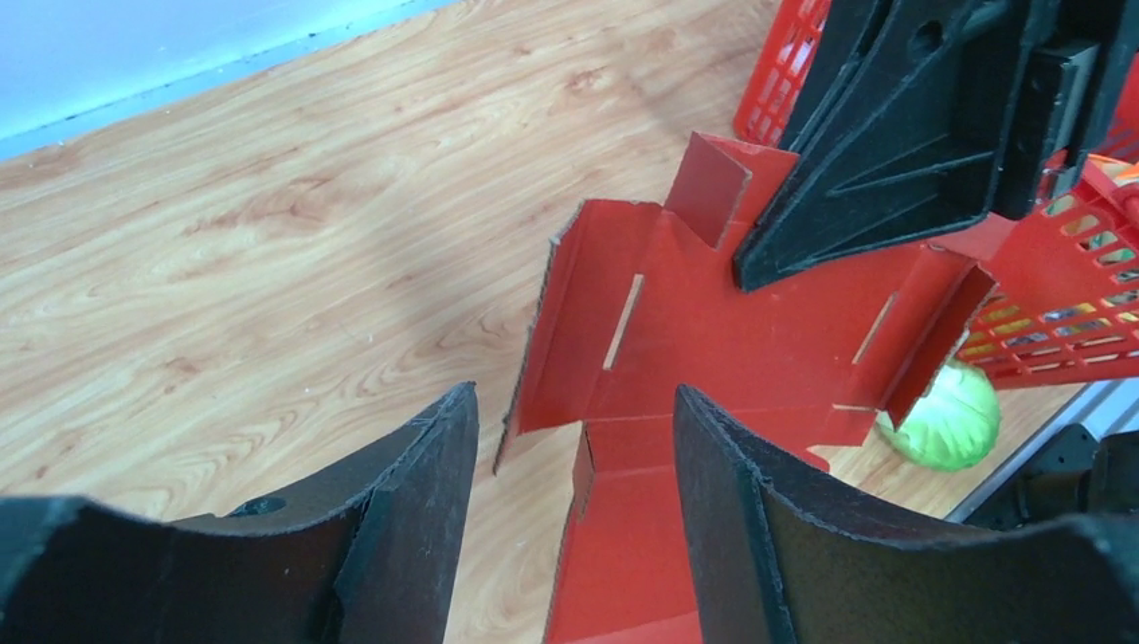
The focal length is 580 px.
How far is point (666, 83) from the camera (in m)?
0.634
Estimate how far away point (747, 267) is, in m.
0.177
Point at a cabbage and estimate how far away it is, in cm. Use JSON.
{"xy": [951, 425], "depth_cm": 47.0}
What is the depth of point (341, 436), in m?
0.463
